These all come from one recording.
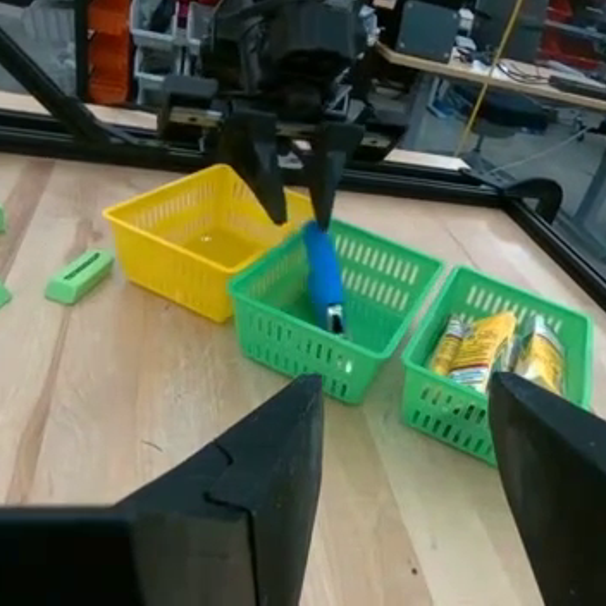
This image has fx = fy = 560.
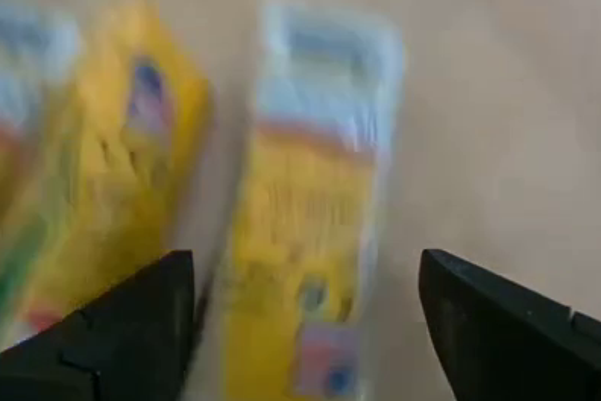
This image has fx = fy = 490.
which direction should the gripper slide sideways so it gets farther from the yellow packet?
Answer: Right.
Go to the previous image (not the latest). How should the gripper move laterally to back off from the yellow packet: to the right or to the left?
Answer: Left.
